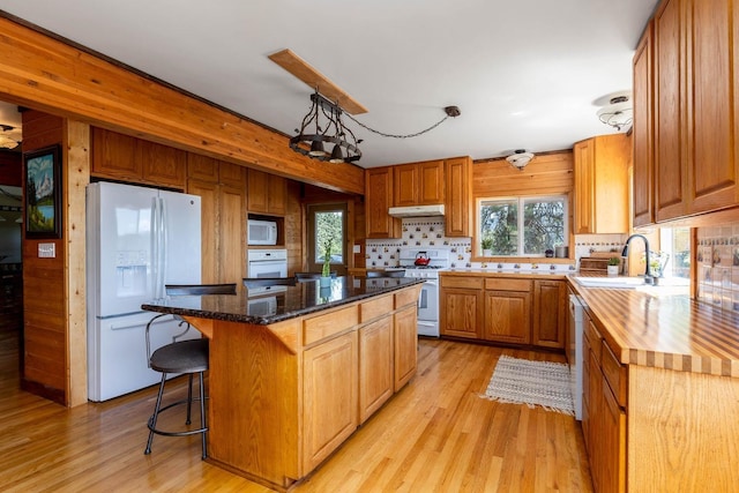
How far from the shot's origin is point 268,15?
5.85 feet

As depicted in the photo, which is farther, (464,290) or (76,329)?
(464,290)

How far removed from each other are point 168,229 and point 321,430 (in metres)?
2.24

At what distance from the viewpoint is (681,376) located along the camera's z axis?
1080mm

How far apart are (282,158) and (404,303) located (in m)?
1.84

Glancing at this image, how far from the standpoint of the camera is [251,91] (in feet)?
8.57

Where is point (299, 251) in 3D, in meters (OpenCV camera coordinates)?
(-1.12, 0.07, 5.80)

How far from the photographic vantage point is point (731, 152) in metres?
1.06

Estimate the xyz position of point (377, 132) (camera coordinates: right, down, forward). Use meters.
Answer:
(0.07, -1.12, 3.55)

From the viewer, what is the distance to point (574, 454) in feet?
6.75

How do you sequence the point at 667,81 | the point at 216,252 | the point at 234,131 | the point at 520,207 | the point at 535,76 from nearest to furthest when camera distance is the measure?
the point at 667,81
the point at 535,76
the point at 234,131
the point at 216,252
the point at 520,207

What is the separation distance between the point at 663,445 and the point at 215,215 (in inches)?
156

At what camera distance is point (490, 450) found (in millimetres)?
2104

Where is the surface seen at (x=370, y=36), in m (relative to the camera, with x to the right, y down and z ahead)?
(0.00, -1.13, 1.96)

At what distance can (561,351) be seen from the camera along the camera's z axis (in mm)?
4008

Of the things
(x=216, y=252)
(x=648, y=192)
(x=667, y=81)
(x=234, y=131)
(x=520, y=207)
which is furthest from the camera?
(x=520, y=207)

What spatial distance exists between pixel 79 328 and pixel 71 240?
2.16 feet

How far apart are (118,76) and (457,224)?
3.66 metres

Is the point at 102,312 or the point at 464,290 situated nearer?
the point at 102,312

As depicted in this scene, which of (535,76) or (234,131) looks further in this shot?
(234,131)

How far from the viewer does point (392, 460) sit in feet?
6.59

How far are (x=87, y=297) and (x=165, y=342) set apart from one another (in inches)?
28.0

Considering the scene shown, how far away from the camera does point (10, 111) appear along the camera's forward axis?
10.2 ft
